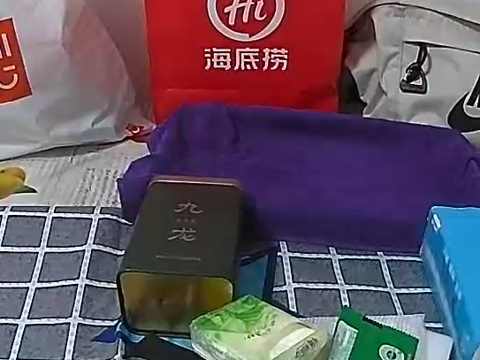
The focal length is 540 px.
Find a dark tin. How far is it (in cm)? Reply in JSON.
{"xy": [181, 245], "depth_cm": 37.5}
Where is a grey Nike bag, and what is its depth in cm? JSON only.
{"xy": [477, 81], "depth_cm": 58.2}
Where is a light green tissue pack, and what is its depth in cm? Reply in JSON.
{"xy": [256, 348], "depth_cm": 31.3}
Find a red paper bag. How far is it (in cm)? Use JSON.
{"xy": [243, 6], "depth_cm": 55.9}
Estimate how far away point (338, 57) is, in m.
0.60
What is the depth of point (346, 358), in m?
0.31
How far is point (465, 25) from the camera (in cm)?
57.9
